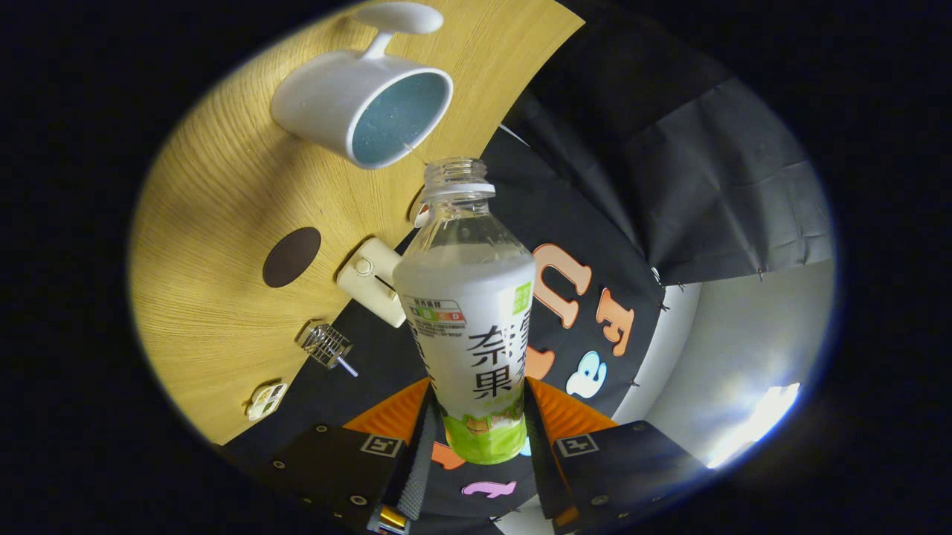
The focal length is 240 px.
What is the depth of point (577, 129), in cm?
70.1
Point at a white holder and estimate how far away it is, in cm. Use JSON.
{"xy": [372, 262], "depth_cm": 38.6}
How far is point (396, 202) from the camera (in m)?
0.411
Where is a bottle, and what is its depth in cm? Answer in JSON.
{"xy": [464, 272], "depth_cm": 7.6}
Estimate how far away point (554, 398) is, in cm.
10.7
